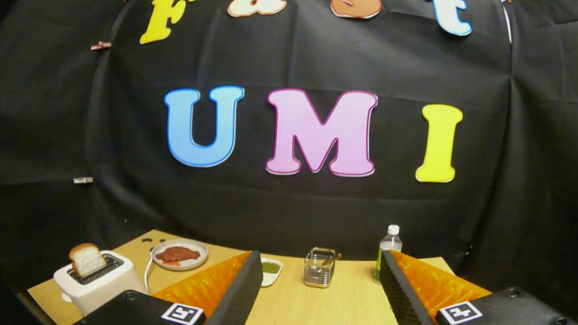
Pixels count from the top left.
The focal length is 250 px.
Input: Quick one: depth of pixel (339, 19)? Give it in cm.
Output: roughly 69.4cm
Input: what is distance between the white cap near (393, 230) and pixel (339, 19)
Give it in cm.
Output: roughly 77.1cm
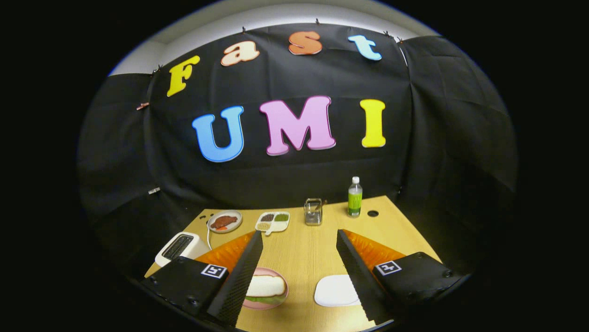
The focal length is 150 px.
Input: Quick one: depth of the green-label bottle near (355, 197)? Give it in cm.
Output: roughly 55.0cm
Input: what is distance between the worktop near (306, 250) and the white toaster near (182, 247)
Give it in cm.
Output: roughly 42.0cm
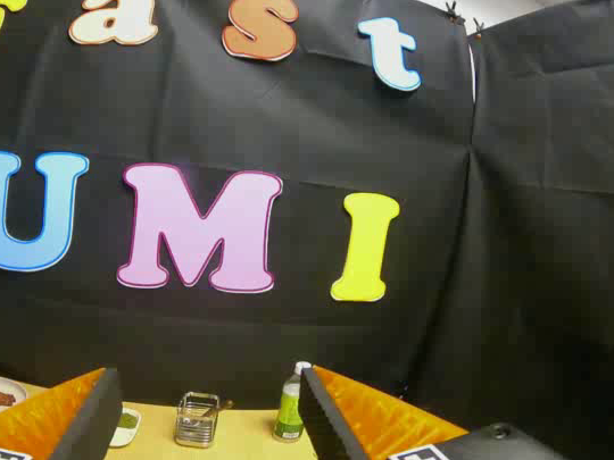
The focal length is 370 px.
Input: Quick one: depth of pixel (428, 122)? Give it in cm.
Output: roughly 94.3cm
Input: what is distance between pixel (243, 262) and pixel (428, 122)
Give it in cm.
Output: roughly 64.5cm
